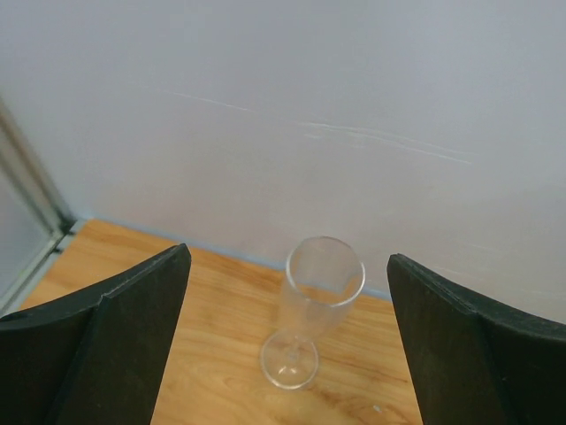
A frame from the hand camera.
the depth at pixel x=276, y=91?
approx. 272 millimeters
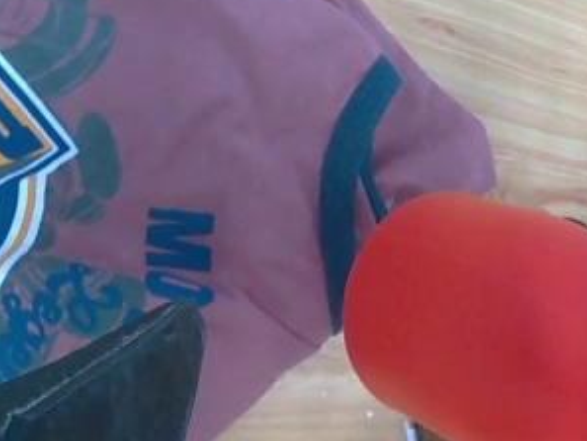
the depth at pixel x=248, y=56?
approx. 327 millimeters
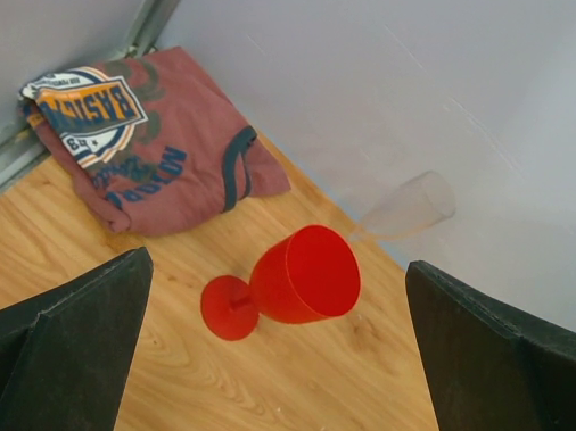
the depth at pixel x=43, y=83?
approx. 443 millimeters
